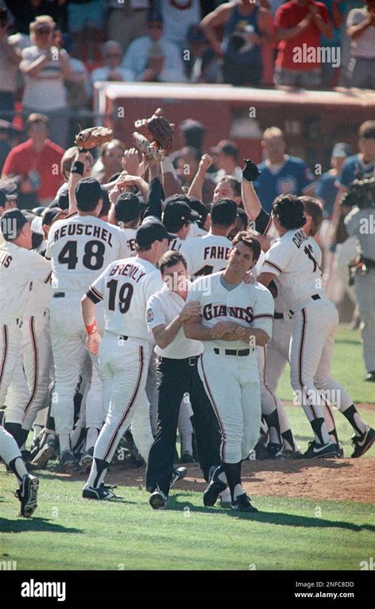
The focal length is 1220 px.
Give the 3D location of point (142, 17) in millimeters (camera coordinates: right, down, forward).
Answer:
(-644, -4112, 17531)

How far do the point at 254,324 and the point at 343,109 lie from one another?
963 cm

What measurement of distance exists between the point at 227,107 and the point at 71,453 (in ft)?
26.7

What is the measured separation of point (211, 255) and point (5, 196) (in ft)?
8.33

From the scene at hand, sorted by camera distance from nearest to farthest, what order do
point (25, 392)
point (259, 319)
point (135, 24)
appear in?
point (259, 319) → point (25, 392) → point (135, 24)

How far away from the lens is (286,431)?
9.79 meters

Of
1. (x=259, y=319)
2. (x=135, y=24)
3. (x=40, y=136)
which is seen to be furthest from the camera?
(x=135, y=24)

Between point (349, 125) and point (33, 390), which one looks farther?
point (349, 125)

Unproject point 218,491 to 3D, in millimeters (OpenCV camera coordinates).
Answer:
(207, 1230, 8055)

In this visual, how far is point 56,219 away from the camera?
9.80m

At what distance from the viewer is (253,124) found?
16.7m

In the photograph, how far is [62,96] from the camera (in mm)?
15828

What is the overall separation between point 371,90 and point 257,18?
1864 mm

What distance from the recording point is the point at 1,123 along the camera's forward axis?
1539cm

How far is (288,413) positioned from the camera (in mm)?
12289

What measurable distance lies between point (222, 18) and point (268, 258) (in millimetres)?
8894

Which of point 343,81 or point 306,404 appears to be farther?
point 343,81

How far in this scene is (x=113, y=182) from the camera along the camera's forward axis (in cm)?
1027

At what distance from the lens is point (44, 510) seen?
7.86 meters

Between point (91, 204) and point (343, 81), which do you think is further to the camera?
point (343, 81)

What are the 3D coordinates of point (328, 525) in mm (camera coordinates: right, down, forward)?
(888, 1391, 7703)

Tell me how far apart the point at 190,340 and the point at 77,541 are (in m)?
1.62

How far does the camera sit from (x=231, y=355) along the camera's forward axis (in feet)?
25.6
